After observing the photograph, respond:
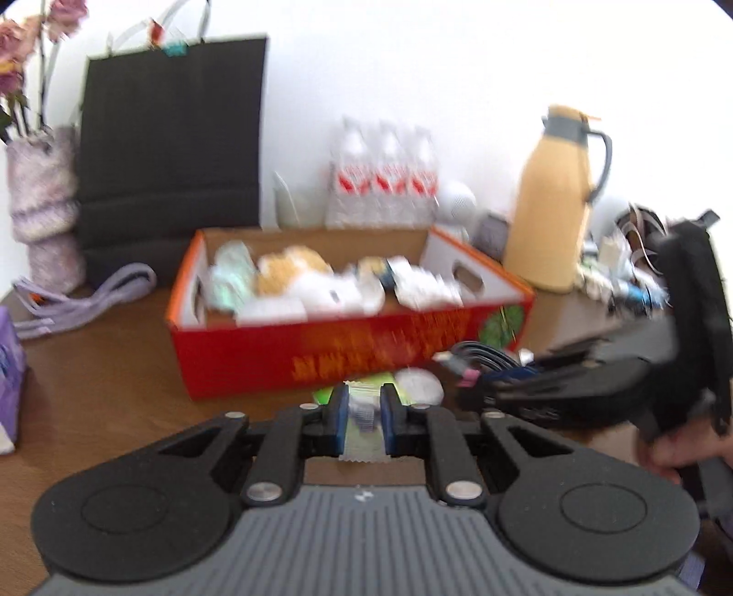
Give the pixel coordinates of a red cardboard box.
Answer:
[348, 353]

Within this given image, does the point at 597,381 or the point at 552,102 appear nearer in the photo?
the point at 597,381

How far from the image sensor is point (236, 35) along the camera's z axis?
14.17 inches

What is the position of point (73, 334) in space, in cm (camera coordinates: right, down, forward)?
(-32.8, 3.1, 28.0)

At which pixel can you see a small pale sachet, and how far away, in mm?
[362,440], 127 mm

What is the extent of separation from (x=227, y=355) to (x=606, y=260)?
707mm

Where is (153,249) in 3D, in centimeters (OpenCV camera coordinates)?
(-27.2, -7.5, 37.4)

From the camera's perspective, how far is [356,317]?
0.25m

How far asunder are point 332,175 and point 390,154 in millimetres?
97

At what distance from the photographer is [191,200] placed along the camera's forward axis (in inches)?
14.51

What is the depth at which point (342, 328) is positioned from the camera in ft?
0.81

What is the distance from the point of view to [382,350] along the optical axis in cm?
27.3

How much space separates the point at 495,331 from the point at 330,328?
0.537 feet

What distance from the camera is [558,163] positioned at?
44.0 centimetres

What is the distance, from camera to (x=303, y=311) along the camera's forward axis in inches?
12.29

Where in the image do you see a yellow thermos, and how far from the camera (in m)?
(555, 202), 0.460 m

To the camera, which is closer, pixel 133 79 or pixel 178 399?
pixel 178 399

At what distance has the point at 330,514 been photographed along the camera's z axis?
0.05 metres

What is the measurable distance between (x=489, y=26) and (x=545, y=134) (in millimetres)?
267

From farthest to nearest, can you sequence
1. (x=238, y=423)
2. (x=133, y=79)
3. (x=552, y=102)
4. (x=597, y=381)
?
(x=552, y=102)
(x=133, y=79)
(x=597, y=381)
(x=238, y=423)
